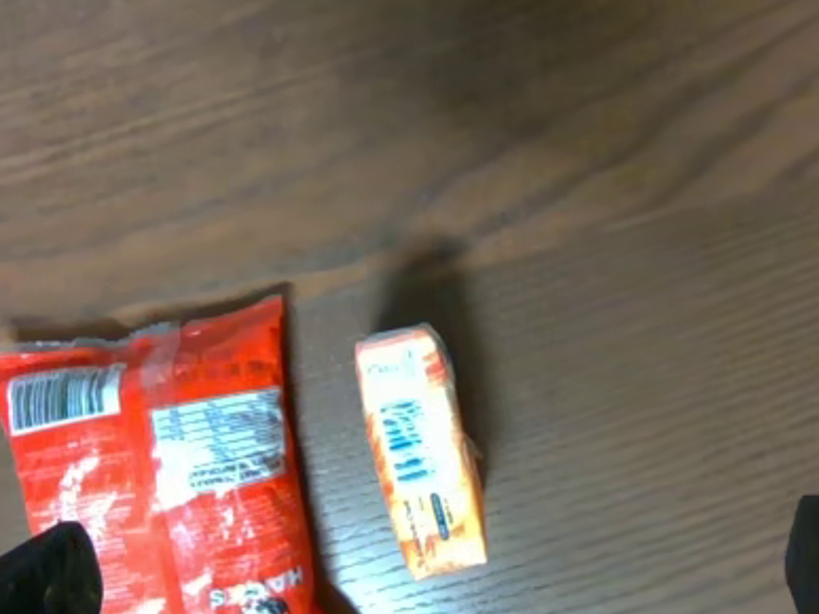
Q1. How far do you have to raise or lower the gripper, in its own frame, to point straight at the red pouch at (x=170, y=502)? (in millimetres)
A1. Down 83 millimetres.

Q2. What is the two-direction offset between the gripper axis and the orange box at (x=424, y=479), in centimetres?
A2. Left 0.1 centimetres, then down 6.0 centimetres.

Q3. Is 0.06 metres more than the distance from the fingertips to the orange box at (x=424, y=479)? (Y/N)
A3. N.

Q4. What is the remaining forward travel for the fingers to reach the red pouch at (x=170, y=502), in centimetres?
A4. Approximately 11.4 centimetres.

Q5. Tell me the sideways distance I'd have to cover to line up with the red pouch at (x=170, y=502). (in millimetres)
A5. Left 88 millimetres.

